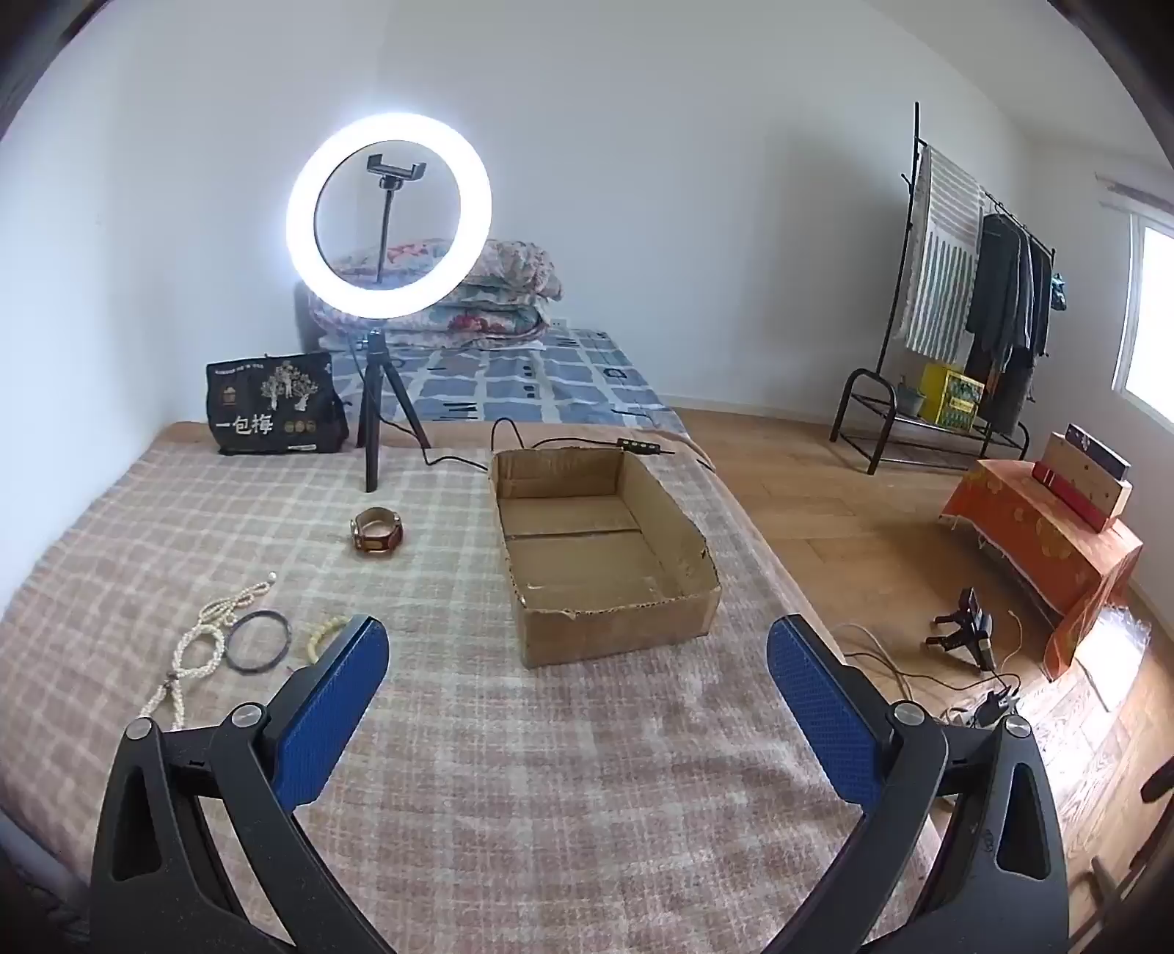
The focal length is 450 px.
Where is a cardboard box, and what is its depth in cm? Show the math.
Position in the image: (609, 568)
Opposite edges: (507, 561), (697, 528)
Size in pixels = sqrt((697 - 507)^2 + (561 - 528)^2) = 193 px
Actual size: about 18.8 cm
Distance = focal length * actual size / size in pixels = 450 * 18.8 / 193 = 43.8 cm
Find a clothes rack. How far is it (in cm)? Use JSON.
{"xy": [878, 405], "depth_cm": 162.7}
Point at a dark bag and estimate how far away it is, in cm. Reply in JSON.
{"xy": [266, 405], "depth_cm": 54.9}
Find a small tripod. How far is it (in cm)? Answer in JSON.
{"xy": [393, 177], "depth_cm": 39.0}
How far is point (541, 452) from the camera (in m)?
0.53
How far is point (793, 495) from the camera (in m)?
1.35
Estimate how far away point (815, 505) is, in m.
1.30
